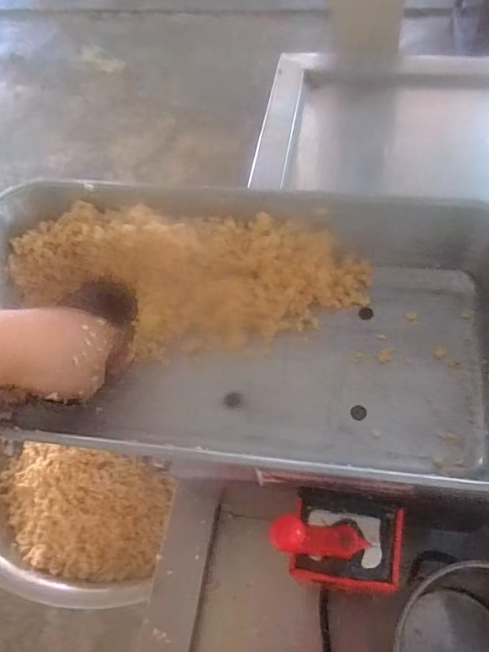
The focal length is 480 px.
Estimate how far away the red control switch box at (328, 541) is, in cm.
32.8
